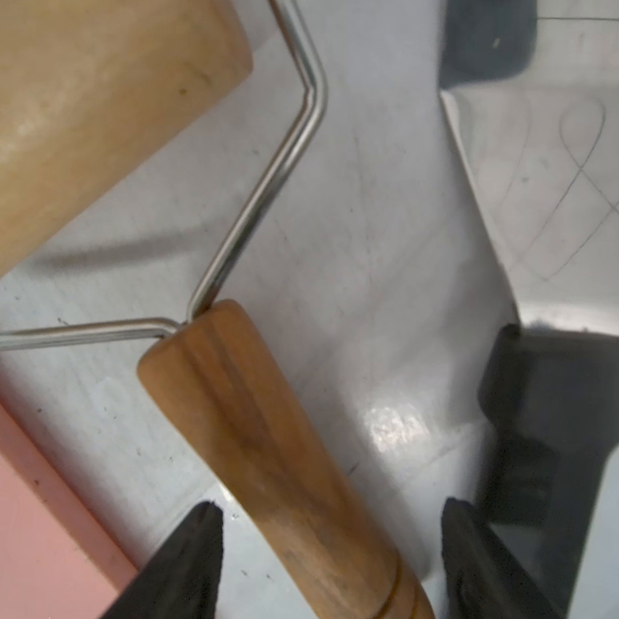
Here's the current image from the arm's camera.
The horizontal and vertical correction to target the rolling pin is 4.6 cm to the left and 9.2 cm up.
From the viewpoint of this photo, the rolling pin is 6.3 cm away.
